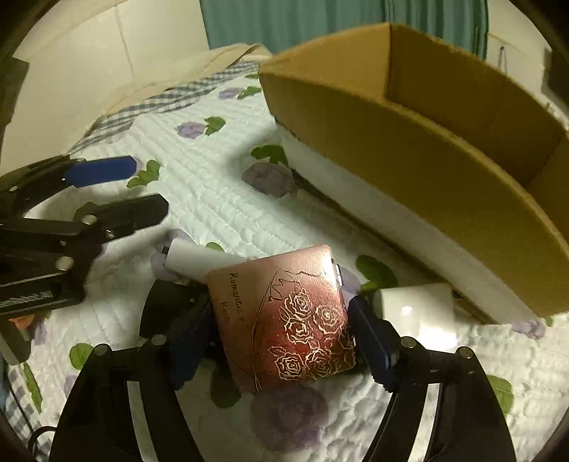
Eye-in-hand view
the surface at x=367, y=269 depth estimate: 145 mm
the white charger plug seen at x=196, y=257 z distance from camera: 128 mm
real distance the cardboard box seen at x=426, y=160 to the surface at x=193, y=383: 164 mm
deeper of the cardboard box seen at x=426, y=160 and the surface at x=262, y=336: the surface at x=262, y=336
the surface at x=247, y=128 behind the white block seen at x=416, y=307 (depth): 127 mm
